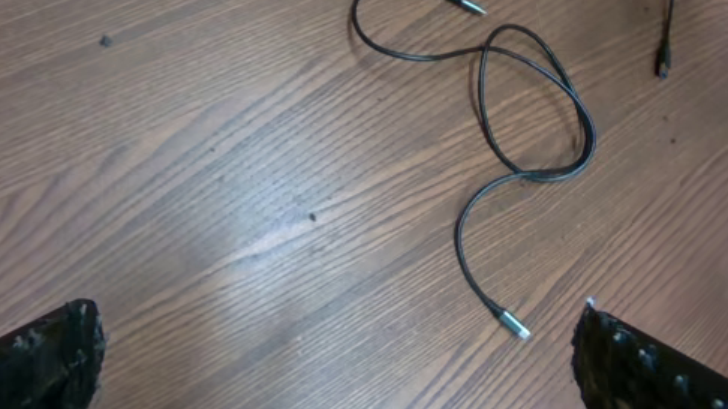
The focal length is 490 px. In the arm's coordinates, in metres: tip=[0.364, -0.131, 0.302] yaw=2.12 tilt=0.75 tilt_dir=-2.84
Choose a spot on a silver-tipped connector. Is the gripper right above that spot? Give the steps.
Silver-tipped connector: at (510, 319)
Where the gripper would land: (253, 299)
Offset right in the image ≈ 0.225 m
Offset up in the image ≈ -0.016 m
Image right, in the arm's axes = (cos(yaw), sin(yaw)) = (cos(2.12), sin(2.12)) = (-0.522, 0.853)
Image up, in the arm's axes = (-sin(yaw), cos(yaw)) = (-0.853, -0.522)
Move = offset right * image right + offset up * image up = 0.225 * (-0.522, 0.853) + (-0.016) * (-0.853, -0.522) = (-0.104, 0.200) m
Goal = tip + move = (0.364, -0.131) + (-0.104, 0.200) = (0.260, 0.069) m
Length of the move = sqrt((-0.104)^2 + 0.200^2) = 0.225 m
Lined up (within 0.02 m)? 0.225 >= 0.02, so no
